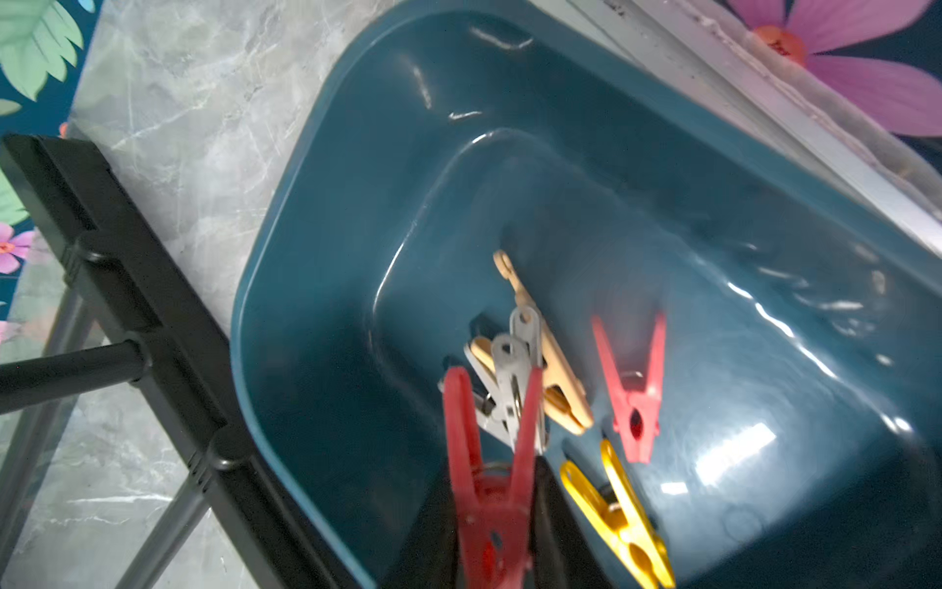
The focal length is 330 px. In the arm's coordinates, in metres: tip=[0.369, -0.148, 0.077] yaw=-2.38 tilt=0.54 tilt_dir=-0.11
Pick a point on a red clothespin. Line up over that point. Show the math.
Red clothespin: pixel (639, 426)
Where the gripper would land: (534, 400)
Offset right in the picture: about 0.042 m
Offset up in the picture: about -0.002 m
Picture right, in the arm's axes = (cos(yaw), sin(yaw)) = (cos(-2.38), sin(-2.38)) = (-0.724, -0.690)
Picture up, in the arm's axes = (-sin(yaw), cos(yaw)) = (0.690, -0.724)
Move = offset right * picture right + offset up * picture up = 0.042 * (-0.724, -0.690) + (-0.002) * (0.690, -0.724) = (-0.032, -0.028) m
New position = tip + move = (0.369, -0.148) + (-0.032, -0.028) = (0.337, -0.176) m
Distance to move = sqrt((-0.032)^2 + (-0.028)^2) = 0.043 m
Lined up before moving (within 0.02 m)? 0.043 >= 0.02, so no
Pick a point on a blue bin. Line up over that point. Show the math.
Blue bin: pixel (485, 136)
Where the gripper would land: (534, 400)
Offset right in the picture: about -0.022 m
Offset up in the picture: about 0.109 m
Picture right, in the arm's axes = (cos(yaw), sin(yaw)) = (cos(-2.38), sin(-2.38)) = (-0.724, -0.690)
Picture up, in the arm's axes = (-sin(yaw), cos(yaw)) = (0.690, -0.724)
Move = offset right * picture right + offset up * picture up = -0.022 * (-0.724, -0.690) + 0.109 * (0.690, -0.724) = (0.091, -0.064) m
New position = tip + move = (0.369, -0.148) + (0.091, -0.064) = (0.460, -0.212) m
Distance to move = sqrt(0.091^2 + (-0.064)^2) = 0.111 m
Lined up before moving (within 0.02 m)? 0.111 >= 0.02, so no
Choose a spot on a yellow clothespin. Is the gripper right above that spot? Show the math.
Yellow clothespin: pixel (619, 522)
Where the gripper would land: (534, 400)
Offset right in the picture: about 0.037 m
Offset up in the picture: about -0.039 m
Picture right, in the arm's axes = (cos(yaw), sin(yaw)) = (cos(-2.38), sin(-2.38)) = (-0.724, -0.690)
Picture up, in the arm's axes = (-sin(yaw), cos(yaw)) = (0.690, -0.724)
Move = offset right * picture right + offset up * picture up = 0.037 * (-0.724, -0.690) + (-0.039) * (0.690, -0.724) = (-0.054, 0.003) m
New position = tip + move = (0.369, -0.148) + (-0.054, 0.003) = (0.315, -0.145) m
Distance to move = sqrt((-0.054)^2 + 0.003^2) = 0.054 m
Lined up (within 0.02 m)? 0.054 >= 0.02, so no
